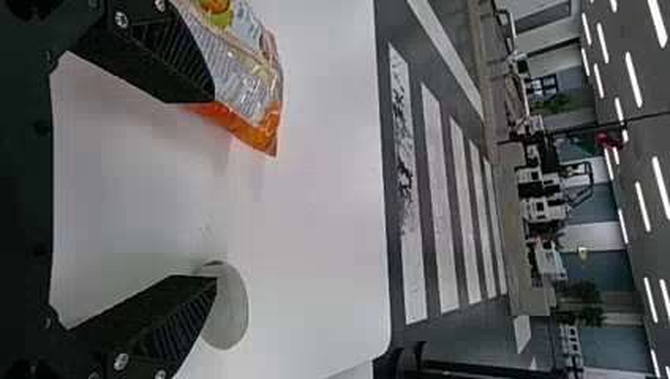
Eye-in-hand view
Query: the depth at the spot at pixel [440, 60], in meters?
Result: 4.30 m
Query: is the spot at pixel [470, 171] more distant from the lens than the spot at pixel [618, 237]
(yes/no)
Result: No
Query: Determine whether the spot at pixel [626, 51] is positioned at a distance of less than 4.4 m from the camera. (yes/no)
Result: No
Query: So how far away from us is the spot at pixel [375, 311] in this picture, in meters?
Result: 0.57 m
